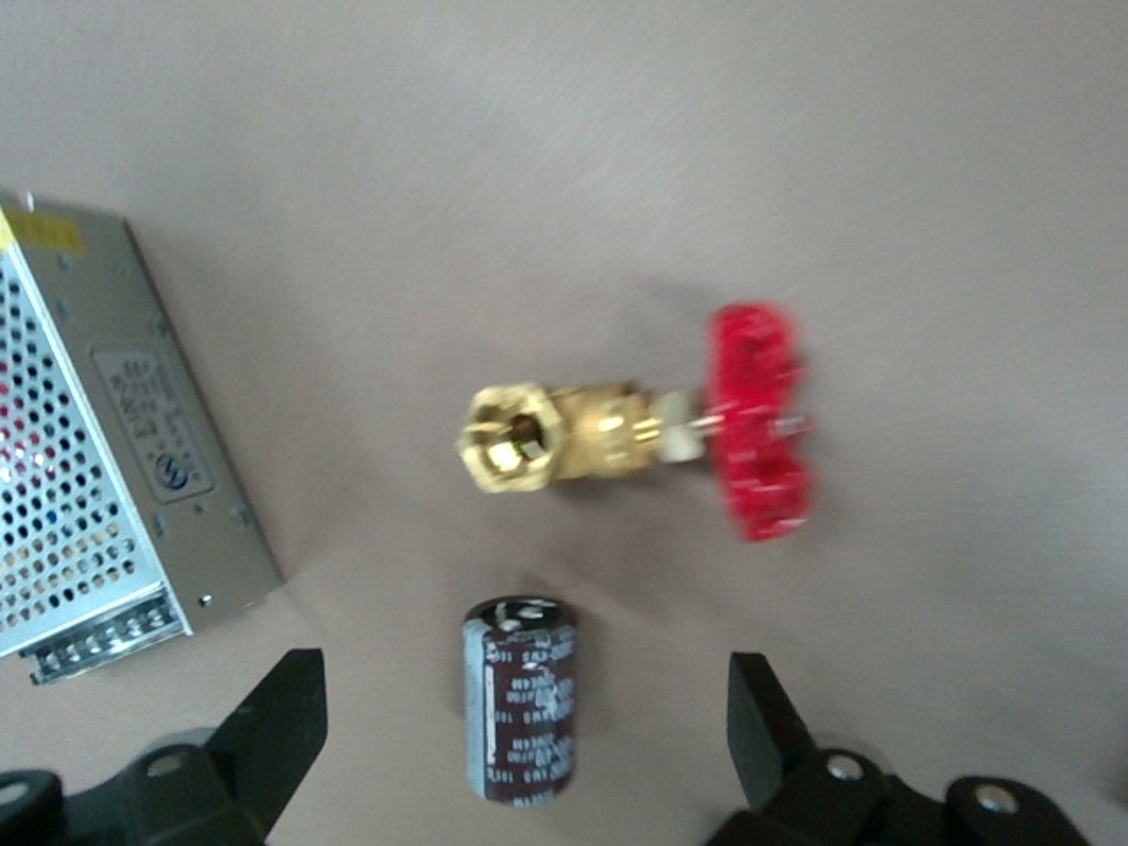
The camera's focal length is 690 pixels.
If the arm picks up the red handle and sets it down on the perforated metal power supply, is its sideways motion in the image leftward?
Yes.
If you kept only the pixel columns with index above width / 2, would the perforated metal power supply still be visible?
No.
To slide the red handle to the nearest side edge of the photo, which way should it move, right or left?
Right.
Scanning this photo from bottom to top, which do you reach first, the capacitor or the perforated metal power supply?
The capacitor.
